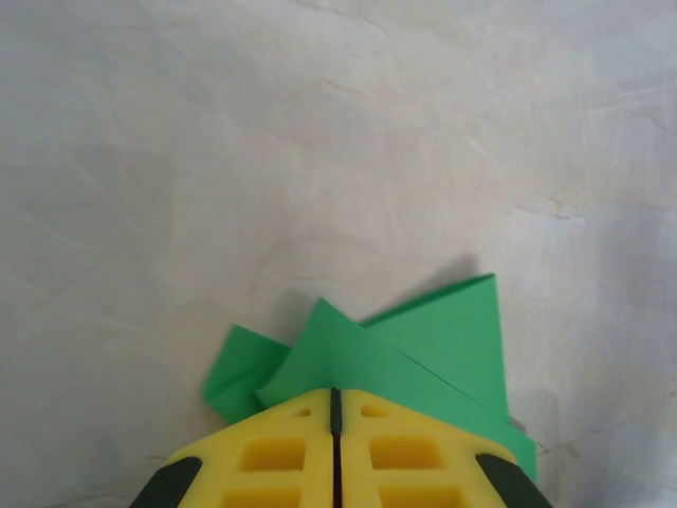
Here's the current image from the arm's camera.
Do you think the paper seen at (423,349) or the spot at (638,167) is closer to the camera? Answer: The paper seen at (423,349).
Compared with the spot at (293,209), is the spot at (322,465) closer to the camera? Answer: Yep.
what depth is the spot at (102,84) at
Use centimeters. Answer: ~6.8 cm.
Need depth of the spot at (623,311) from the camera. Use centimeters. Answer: ~15.9 cm.
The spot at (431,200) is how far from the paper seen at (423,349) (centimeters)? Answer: ~3.8 cm.
